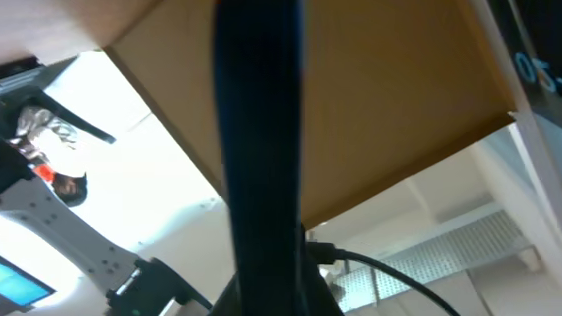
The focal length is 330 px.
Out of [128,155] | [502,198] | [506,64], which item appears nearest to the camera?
[506,64]

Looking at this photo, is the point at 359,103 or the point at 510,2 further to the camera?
the point at 359,103

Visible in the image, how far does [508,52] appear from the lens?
2.514 ft

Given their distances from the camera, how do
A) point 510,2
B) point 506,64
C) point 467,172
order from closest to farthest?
point 510,2, point 506,64, point 467,172

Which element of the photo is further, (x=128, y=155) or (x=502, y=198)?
(x=128, y=155)

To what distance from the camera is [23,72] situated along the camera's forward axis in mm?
547

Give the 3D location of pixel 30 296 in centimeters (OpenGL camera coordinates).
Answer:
(-111.5, -61.6, -145.6)

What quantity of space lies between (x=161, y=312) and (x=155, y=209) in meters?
2.790

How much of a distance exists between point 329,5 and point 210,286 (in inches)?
127.69

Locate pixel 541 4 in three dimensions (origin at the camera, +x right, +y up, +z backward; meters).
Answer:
(0.473, 0.279, -0.572)

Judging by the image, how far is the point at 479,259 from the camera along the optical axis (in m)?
2.211

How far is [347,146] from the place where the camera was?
37.01 inches

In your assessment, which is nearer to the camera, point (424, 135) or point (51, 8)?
point (51, 8)

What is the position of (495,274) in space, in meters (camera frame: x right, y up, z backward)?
(1.445, -0.785, -2.161)

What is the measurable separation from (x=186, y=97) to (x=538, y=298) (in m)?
2.663

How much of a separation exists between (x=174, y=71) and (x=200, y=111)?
0.130 meters

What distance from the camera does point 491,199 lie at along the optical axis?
8.088 ft

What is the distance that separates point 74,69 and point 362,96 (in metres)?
2.376

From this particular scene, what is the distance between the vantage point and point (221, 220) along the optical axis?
309.3cm

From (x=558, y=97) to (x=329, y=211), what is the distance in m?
0.641

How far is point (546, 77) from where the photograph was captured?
0.686 meters

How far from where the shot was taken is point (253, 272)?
6.2cm

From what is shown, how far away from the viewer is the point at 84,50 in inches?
29.47
